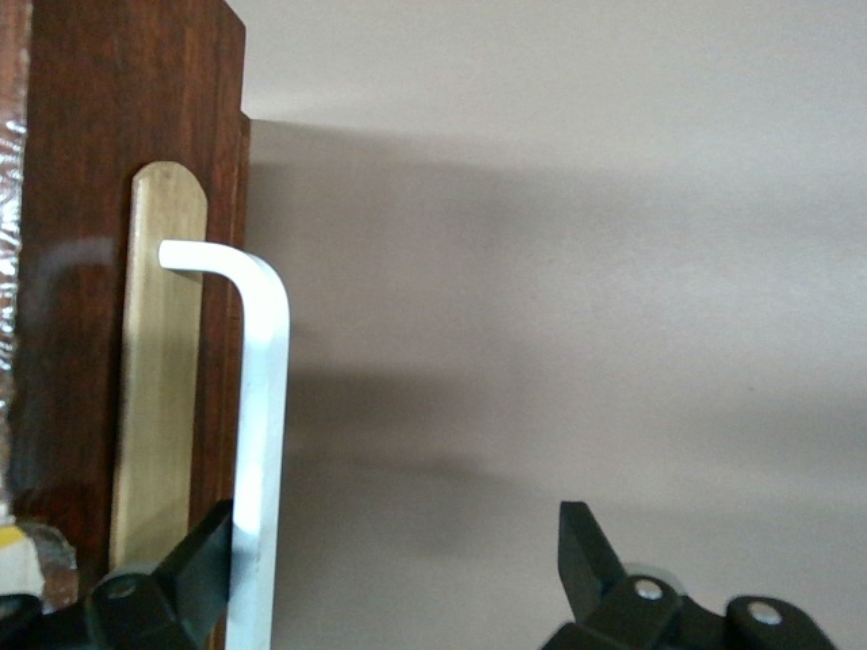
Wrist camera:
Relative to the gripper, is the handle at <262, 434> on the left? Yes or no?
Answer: yes
